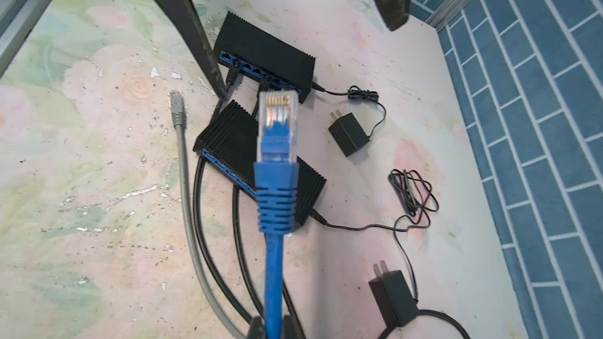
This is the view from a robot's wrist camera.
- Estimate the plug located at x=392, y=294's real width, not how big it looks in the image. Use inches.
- Looks like 1.6 inches.
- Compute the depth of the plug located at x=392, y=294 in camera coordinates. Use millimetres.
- Approximately 293 millimetres.
